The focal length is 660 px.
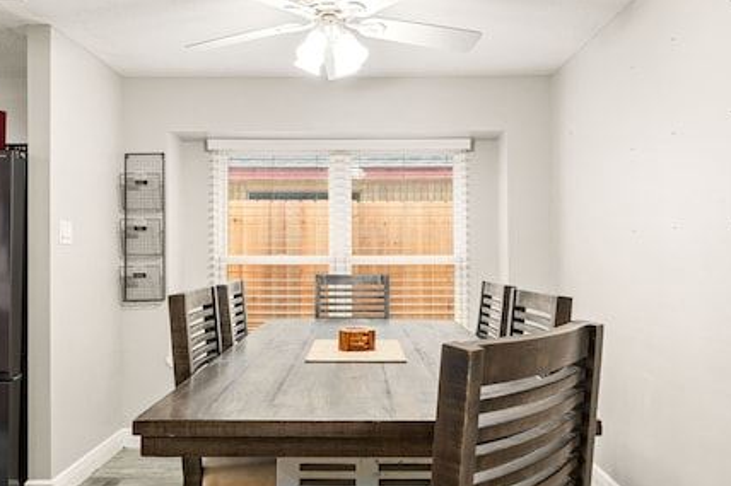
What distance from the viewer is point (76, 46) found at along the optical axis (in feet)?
11.8

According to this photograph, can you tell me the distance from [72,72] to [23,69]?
0.80m

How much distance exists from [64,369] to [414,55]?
2.58 meters

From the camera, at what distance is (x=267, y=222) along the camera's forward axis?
4.67m

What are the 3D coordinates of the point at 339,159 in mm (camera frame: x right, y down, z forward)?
(-187, -587, 4652)

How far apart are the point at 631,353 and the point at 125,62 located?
127 inches

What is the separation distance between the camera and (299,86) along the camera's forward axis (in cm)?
433

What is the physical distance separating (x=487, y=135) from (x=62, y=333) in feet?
9.49

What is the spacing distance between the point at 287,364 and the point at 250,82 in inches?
109

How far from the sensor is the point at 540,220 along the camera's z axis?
4269 millimetres

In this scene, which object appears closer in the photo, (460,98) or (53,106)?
(53,106)

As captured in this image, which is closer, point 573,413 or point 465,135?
point 573,413

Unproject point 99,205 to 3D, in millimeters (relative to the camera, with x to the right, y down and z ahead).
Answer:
(-1571, -220, 3877)

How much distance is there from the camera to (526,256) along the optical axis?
14.0 ft

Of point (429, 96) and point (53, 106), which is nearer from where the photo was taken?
point (53, 106)

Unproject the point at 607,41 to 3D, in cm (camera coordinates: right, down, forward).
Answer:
(121, -101, 334)

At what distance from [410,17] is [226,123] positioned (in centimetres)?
158

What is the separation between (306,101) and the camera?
14.2 feet

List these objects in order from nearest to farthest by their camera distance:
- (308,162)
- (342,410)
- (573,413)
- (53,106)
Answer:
(573,413) < (342,410) < (53,106) < (308,162)

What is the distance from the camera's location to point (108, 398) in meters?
4.03

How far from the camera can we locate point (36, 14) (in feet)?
10.5

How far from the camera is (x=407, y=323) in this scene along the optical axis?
129 inches

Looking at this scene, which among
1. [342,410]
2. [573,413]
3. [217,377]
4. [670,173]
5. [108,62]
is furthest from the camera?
[108,62]
